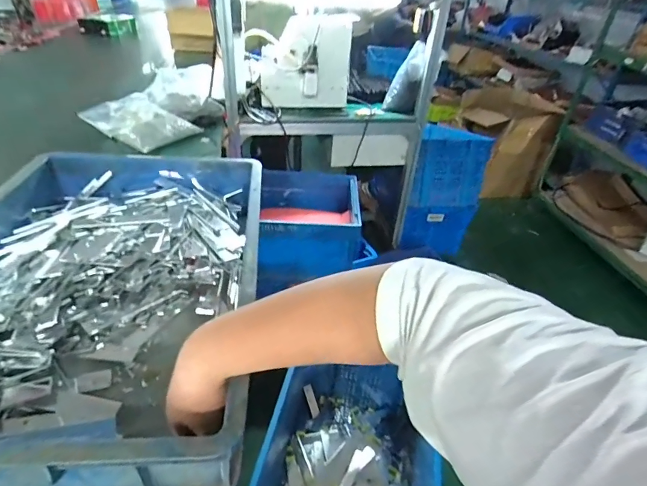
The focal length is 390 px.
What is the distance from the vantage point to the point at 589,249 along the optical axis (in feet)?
6.495

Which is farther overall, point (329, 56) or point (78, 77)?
point (78, 77)

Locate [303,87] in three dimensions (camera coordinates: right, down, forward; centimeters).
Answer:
(-7.4, -58.6, 145.9)

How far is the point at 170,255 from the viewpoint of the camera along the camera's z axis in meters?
0.659

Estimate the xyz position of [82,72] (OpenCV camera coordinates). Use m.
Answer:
(-1.350, -0.952, 2.169)

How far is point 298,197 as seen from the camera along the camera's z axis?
154.6 centimetres

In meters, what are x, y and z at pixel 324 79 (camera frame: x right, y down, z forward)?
(0.003, -0.624, 1.480)

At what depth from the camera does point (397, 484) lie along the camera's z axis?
3.651 feet

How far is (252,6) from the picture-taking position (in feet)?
5.819

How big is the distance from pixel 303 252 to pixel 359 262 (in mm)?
241

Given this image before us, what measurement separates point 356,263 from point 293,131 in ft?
2.070

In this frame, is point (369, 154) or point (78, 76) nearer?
point (369, 154)

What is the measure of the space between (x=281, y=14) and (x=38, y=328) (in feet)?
5.497

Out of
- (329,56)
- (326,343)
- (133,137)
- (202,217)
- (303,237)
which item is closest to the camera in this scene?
(326,343)

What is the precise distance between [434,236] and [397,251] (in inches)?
7.55

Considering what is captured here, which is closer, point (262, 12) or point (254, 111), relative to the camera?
point (254, 111)

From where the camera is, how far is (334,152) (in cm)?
163.5

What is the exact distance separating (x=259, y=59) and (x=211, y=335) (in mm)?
1332

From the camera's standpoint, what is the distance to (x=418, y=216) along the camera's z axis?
6.146 feet

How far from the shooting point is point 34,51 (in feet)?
7.200

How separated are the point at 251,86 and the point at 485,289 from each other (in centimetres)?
127.4

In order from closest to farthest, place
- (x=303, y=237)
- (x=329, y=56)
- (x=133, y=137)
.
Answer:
(x=133, y=137), (x=303, y=237), (x=329, y=56)

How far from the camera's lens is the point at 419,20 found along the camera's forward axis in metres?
1.451
